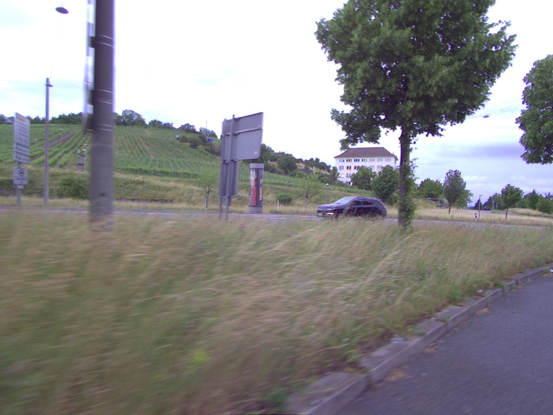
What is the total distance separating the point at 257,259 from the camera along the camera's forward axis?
474 cm

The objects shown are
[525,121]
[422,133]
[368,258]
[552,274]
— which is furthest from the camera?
[525,121]

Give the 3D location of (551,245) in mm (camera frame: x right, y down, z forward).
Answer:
(8973, 1182, 11178)

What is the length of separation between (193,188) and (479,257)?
1969 inches

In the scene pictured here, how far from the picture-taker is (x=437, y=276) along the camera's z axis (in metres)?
5.78

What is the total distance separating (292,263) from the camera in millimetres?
4843

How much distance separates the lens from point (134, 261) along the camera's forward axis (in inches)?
181

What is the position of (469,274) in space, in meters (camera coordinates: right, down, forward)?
(3.57, 1.19, 6.32)

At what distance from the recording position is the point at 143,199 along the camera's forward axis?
3944 cm

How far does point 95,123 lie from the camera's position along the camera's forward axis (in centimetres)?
565

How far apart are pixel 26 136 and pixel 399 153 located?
76.9 feet

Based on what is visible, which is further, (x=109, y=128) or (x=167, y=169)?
(x=167, y=169)

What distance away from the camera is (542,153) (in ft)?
55.4

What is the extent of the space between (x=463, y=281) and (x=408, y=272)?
102cm

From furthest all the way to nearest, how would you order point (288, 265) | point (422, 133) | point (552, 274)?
point (422, 133)
point (552, 274)
point (288, 265)

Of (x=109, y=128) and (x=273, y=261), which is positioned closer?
(x=273, y=261)

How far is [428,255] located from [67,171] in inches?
2240

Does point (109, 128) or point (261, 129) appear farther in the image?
point (261, 129)

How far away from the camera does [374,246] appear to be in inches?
287

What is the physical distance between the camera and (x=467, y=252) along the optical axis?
324 inches

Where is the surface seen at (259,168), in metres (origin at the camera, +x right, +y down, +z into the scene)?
(-1.72, -3.80, 34.75)

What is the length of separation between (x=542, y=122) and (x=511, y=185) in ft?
175

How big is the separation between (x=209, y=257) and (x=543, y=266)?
9.27 meters
